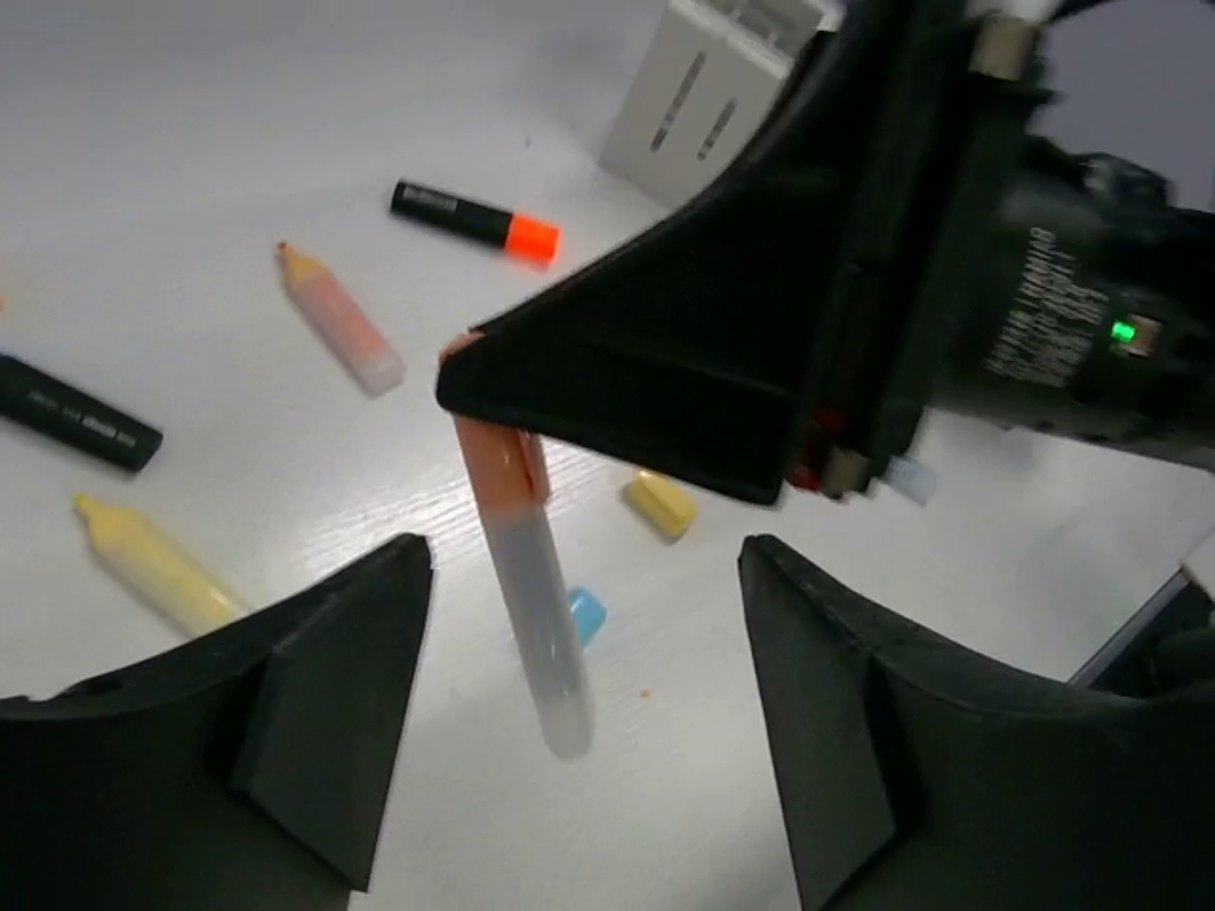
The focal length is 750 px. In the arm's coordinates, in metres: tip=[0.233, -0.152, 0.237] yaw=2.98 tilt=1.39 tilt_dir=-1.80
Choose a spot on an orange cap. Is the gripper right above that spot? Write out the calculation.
Orange cap: at (534, 238)
Where the gripper would land: (523, 617)
Gap right in the picture ≈ 0.028 m
Gap up in the picture ≈ 0.292 m
Picture right, in the arm's axes = (cos(yaw), sin(yaw)) = (cos(2.98), sin(2.98)) = (-0.987, 0.161)
Picture up, in the arm's axes = (-sin(yaw), cos(yaw)) = (-0.161, -0.987)
Move = gap right × picture right + gap up × picture up = 0.028 × (-0.987, 0.161) + 0.292 × (-0.161, -0.987) = (-0.075, -0.284) m
Target = tip + move = (0.233, -0.152) + (-0.075, -0.284) = (0.158, -0.436) m
Length of the move = √((-0.075)² + (-0.284)²) = 0.294 m
Lined up (within 0.02 m)? 0.294 ≥ 0.02, so no
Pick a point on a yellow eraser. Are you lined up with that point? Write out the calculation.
Yellow eraser: at (652, 494)
Where the gripper would land: (523, 617)
Gap right in the picture ≈ 0.107 m
Gap up in the picture ≈ 0.129 m
Picture right, in the arm's axes = (cos(yaw), sin(yaw)) = (cos(2.98), sin(2.98)) = (-0.987, 0.161)
Picture up, in the arm's axes = (-sin(yaw), cos(yaw)) = (-0.161, -0.987)
Move = gap right × picture right + gap up × picture up = 0.107 × (-0.987, 0.161) + 0.129 × (-0.161, -0.987) = (-0.126, -0.110) m
Target = tip + move = (0.233, -0.152) + (-0.126, -0.110) = (0.107, -0.262) m
Length of the move = √((-0.126)² + (-0.110)²) = 0.167 m
Lined up (within 0.02 m)? 0.167 ≥ 0.02, so no
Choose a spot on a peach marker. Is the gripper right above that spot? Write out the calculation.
Peach marker: at (327, 304)
Where the gripper would land: (523, 617)
Gap right in the picture ≈ -0.082 m
Gap up in the picture ≈ 0.214 m
Picture right, in the arm's axes = (cos(yaw), sin(yaw)) = (cos(2.98), sin(2.98)) = (-0.987, 0.161)
Picture up, in the arm's axes = (-sin(yaw), cos(yaw)) = (-0.161, -0.987)
Move = gap right × picture right + gap up × picture up = -0.082 × (-0.987, 0.161) + 0.214 × (-0.161, -0.987) = (0.046, -0.224) m
Target = tip + move = (0.233, -0.152) + (0.046, -0.224) = (0.279, -0.376) m
Length of the move = √(0.046² + (-0.224)²) = 0.229 m
Lined up (within 0.02 m)? 0.229 ≥ 0.02, so no
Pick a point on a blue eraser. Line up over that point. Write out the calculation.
Blue eraser: at (589, 612)
Where the gripper would land: (523, 617)
Gap right in the picture ≈ 0.073 m
Gap up in the picture ≈ 0.058 m
Picture right, in the arm's axes = (cos(yaw), sin(yaw)) = (cos(2.98), sin(2.98)) = (-0.987, 0.161)
Picture up, in the arm's axes = (-sin(yaw), cos(yaw)) = (-0.161, -0.987)
Move = gap right × picture right + gap up × picture up = 0.073 × (-0.987, 0.161) + 0.058 × (-0.161, -0.987) = (-0.081, -0.045) m
Target = tip + move = (0.233, -0.152) + (-0.081, -0.045) = (0.152, -0.197) m
Length of the move = √((-0.081)² + (-0.045)²) = 0.093 m
Lined up to begin with (within 0.02 m)? 0.093 ≥ 0.02, so no
